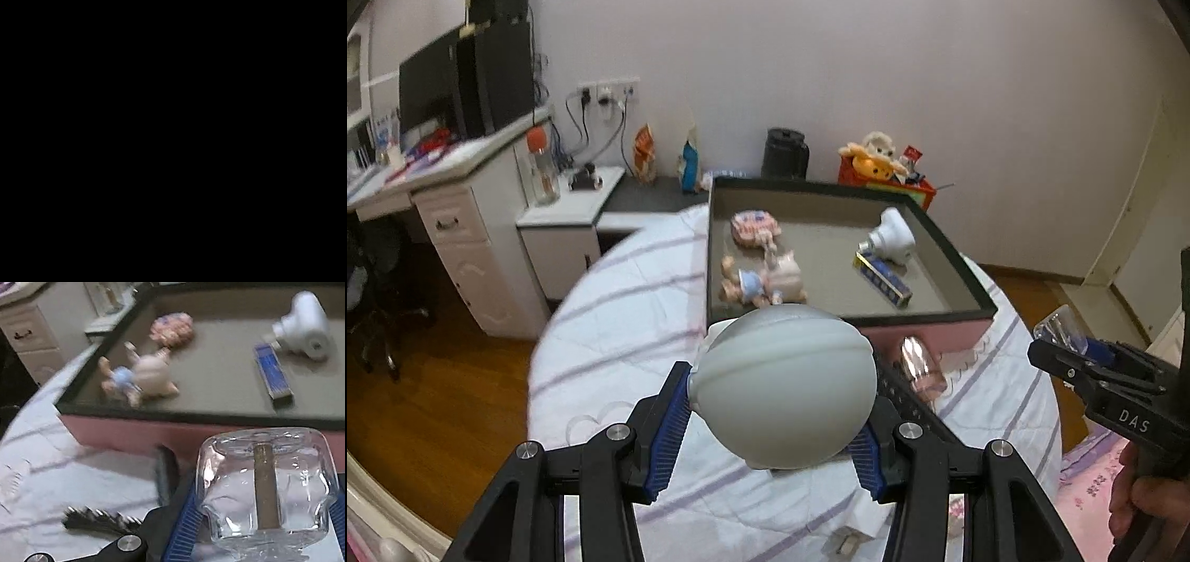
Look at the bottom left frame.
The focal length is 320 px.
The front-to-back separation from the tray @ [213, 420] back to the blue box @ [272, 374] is 5.8 cm.
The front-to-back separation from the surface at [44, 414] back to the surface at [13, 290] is 61.2 cm.
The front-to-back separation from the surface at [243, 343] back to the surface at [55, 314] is 72.4 cm.
